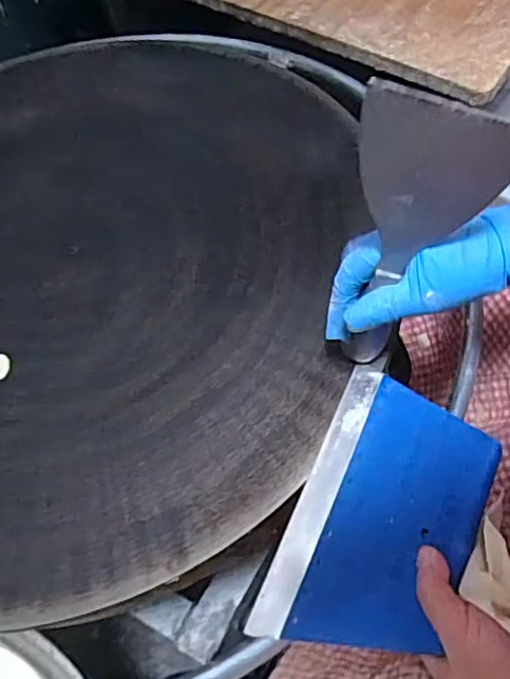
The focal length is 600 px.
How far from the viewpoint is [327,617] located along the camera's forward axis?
383mm

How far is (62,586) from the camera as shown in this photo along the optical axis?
0.43 m

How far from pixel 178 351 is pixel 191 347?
0.034 feet

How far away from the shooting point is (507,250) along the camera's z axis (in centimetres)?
35.9

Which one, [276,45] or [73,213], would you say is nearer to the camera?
[73,213]

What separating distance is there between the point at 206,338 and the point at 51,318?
133mm

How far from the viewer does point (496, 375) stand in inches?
22.43

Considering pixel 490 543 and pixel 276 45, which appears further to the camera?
pixel 276 45

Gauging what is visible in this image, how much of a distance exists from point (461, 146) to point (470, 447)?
0.698 feet

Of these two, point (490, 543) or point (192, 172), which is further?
point (192, 172)

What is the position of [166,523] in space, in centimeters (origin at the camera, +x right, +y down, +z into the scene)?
(-5.5, 12.4, 43.8)

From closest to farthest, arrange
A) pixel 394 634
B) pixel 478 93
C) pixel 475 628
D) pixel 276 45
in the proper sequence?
pixel 475 628, pixel 394 634, pixel 478 93, pixel 276 45

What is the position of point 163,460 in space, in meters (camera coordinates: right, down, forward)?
(-0.061, 0.086, 0.463)

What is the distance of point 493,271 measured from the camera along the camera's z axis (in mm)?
364

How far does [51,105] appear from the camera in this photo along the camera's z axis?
668mm

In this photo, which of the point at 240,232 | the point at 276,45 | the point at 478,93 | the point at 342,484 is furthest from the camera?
the point at 276,45

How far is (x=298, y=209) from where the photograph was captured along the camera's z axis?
55.3 cm

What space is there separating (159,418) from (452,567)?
0.24 meters

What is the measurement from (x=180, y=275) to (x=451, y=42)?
16.96 inches

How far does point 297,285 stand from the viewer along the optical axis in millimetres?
511

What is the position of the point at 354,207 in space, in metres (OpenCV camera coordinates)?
(0.095, -0.125, 0.540)

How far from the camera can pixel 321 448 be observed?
441 millimetres

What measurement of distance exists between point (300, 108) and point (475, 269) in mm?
332
